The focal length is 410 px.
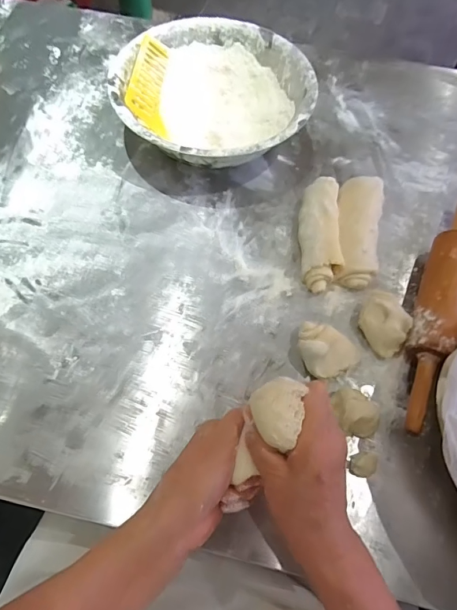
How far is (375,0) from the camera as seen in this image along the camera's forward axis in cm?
212.9

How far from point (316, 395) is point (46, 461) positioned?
29.7 cm

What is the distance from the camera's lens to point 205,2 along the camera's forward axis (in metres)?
2.243

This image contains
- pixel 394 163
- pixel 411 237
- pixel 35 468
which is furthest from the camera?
pixel 394 163

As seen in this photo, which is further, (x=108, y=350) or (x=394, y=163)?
(x=394, y=163)

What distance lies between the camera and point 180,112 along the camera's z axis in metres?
0.601

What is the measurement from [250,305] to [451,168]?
38.9cm

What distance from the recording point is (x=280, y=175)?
1.979 ft

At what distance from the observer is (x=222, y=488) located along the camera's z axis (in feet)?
1.051

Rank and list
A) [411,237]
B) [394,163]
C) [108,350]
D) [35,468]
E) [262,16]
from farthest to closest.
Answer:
[262,16]
[394,163]
[411,237]
[108,350]
[35,468]

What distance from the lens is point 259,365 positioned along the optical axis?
1.565 feet

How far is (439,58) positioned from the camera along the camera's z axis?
2.029 meters

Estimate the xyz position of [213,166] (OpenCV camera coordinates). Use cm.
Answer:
(-2.0, -19.0, 55.9)

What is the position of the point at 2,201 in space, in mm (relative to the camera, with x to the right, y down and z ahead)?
(-318, -145, 570)

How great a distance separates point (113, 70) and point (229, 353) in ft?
1.384

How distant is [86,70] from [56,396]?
0.557 meters

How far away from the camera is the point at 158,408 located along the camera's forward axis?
44.7cm

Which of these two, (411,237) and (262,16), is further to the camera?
(262,16)

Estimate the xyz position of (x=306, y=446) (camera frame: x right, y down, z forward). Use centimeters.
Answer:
(5.7, 10.4, 29.8)

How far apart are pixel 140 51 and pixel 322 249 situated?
39.2 centimetres

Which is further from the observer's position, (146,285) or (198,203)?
(198,203)

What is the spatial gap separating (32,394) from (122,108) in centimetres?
37.3

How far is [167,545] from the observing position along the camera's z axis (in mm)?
299
